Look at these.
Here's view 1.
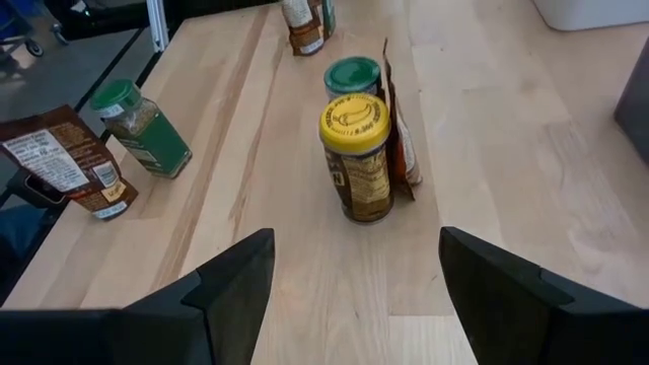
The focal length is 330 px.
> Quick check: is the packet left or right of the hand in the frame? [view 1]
Left.
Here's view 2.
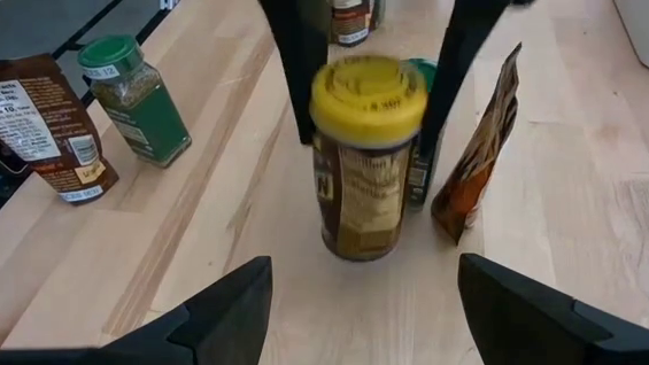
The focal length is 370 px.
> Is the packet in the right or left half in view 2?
Left.
